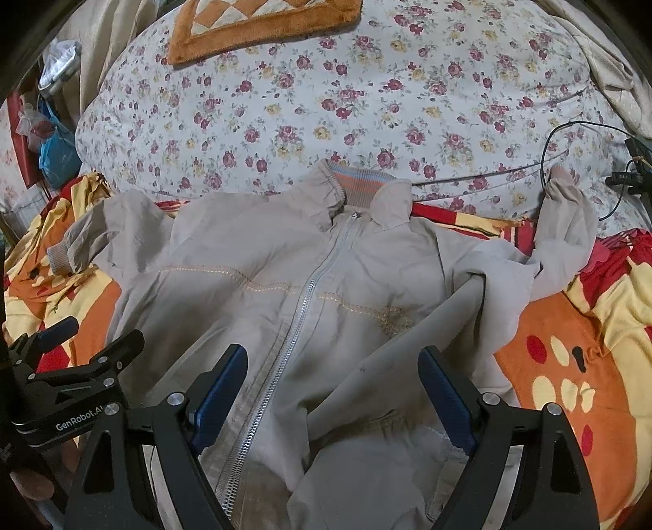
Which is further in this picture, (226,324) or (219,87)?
(219,87)

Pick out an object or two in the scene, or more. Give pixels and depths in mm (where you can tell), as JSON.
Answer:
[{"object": "blanket", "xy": [571, 367]}, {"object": "beige jacket", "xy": [285, 285], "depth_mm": 232}]

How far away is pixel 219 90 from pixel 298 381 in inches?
19.17

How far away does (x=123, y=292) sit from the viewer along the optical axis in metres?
0.206

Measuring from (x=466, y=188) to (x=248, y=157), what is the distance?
1.143 ft

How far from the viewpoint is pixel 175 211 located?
1.274ft

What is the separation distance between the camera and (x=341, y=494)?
0.096 meters

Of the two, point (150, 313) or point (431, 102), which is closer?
point (150, 313)

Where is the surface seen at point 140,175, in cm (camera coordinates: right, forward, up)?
(-42.4, 40.5, 23.0)

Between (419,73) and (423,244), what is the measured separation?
300 mm

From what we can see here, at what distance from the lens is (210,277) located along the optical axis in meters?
0.223

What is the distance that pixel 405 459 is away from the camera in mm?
119

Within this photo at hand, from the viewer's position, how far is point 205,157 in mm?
371

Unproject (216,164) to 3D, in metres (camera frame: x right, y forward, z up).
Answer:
(-0.199, 0.373, 0.201)

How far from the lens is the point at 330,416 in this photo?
0.436 feet

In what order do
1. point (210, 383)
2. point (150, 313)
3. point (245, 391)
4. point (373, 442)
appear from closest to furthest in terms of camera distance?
point (210, 383)
point (373, 442)
point (245, 391)
point (150, 313)

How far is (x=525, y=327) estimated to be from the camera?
0.196m

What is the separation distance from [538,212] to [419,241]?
0.264 m
